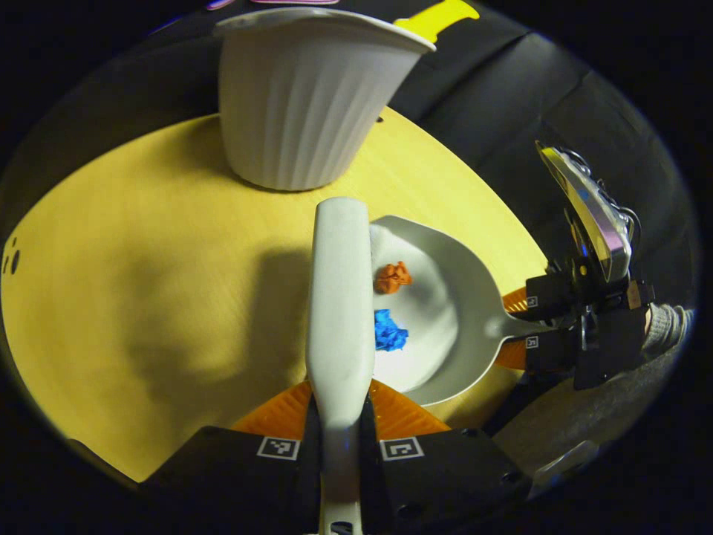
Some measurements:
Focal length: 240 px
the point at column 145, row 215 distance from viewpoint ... 7.6 inches.
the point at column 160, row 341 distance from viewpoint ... 6.2 inches.
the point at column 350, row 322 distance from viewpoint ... 4.3 inches.
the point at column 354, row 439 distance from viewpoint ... 3.3 inches.
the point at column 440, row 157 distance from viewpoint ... 17.0 inches.
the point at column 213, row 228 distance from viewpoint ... 8.6 inches.
